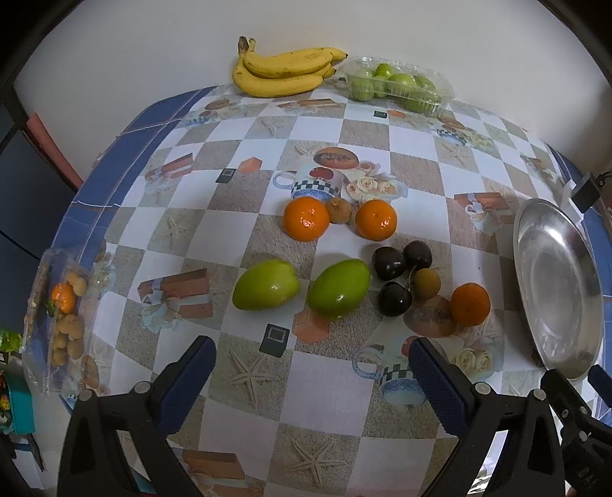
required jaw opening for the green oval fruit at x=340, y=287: 3.5 cm
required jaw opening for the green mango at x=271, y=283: 3.4 cm
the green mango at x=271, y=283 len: 5.3 cm
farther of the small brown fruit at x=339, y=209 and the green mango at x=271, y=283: the small brown fruit
